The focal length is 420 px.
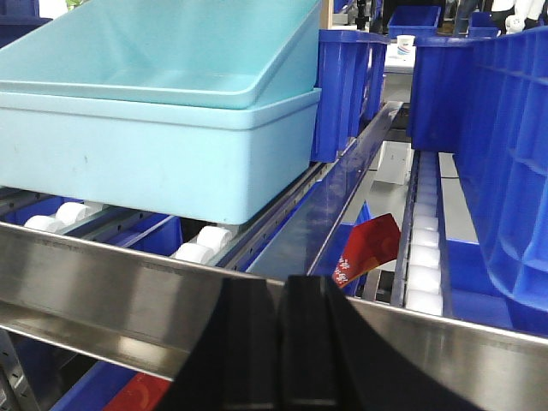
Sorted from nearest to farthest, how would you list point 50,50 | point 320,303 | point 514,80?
point 320,303 < point 514,80 < point 50,50

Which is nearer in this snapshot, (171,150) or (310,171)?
(171,150)

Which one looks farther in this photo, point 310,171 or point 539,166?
point 310,171

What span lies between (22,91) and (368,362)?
0.427 m

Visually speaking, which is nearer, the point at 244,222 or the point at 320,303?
the point at 320,303

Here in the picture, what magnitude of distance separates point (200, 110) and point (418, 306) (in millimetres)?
214

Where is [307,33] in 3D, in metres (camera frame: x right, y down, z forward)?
(0.037, -0.168, 0.452)

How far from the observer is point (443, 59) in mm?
612

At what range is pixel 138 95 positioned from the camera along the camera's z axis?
1.154ft

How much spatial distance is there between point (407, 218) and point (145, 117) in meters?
0.267

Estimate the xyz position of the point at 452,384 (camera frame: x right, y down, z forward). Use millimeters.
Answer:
(93, 100, 221)

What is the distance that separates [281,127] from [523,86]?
205 mm

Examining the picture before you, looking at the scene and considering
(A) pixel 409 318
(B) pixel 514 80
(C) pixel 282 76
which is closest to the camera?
(A) pixel 409 318

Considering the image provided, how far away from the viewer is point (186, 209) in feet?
1.243

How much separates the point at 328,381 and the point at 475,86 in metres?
0.527

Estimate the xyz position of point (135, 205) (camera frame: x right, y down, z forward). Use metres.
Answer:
(-0.129, 0.014, 0.400)

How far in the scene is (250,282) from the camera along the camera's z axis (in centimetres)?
10.9

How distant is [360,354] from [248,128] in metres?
0.275

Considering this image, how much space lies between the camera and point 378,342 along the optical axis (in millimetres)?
82

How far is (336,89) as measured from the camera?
0.526 m

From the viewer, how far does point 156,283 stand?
275 mm

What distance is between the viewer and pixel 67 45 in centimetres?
54.1

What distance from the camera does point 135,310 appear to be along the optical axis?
28.5cm
